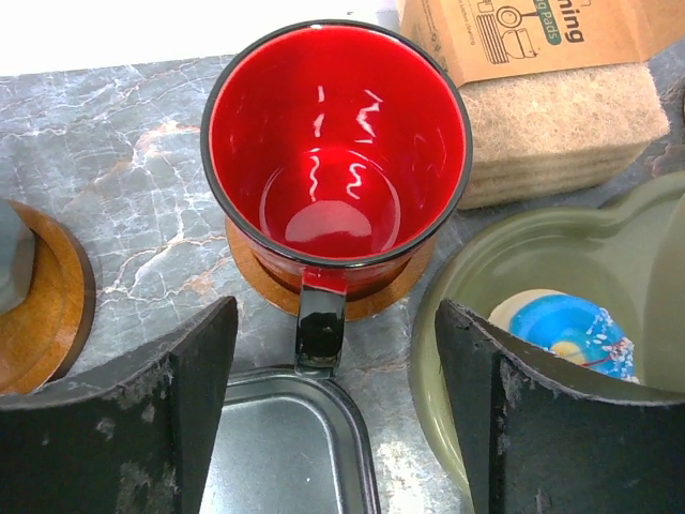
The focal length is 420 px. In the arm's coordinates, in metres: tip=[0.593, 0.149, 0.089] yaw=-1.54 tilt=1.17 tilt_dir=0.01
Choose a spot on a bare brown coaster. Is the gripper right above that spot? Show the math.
Bare brown coaster: at (362, 307)
Spot straight below the gripper: (334, 308)
Error right in the picture: about 0.016 m
Error up in the picture: about 0.010 m
Picture right, in the arm's axes = (cos(yaw), sin(yaw)) = (cos(-1.54), sin(-1.54)) = (0.031, -1.000)
Picture up, in the arm's axes = (-sin(yaw), cos(yaw)) = (1.000, 0.031)
Move = error right * picture right + error up * picture up = 0.016 * (0.031, -1.000) + 0.010 * (1.000, 0.031) = (0.010, -0.016) m
Target = tip + move = (0.593, 0.149) + (0.010, -0.016) = (0.603, 0.133) m
Distance to move = sqrt(0.010^2 + (-0.016)^2) = 0.019 m
Lined up (within 0.02 m)? 0.019 < 0.02, so yes
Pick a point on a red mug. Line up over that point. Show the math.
Red mug: at (336, 133)
Spot straight below the gripper: (334, 308)
Error right in the picture: about 0.002 m
Error up in the picture: about 0.079 m
Picture right, in the arm's axes = (cos(yaw), sin(yaw)) = (cos(-1.54), sin(-1.54)) = (0.031, -1.000)
Picture up, in the arm's axes = (-sin(yaw), cos(yaw)) = (1.000, 0.031)
Move = error right * picture right + error up * picture up = 0.002 * (0.031, -1.000) + 0.079 * (1.000, 0.031) = (0.079, 0.000) m
Target = tip + move = (0.593, 0.149) + (0.079, 0.000) = (0.672, 0.149) m
Distance to move = sqrt(0.079^2 + 0.000^2) = 0.079 m
Lined up already (within 0.02 m)? 0.079 >= 0.02, so no
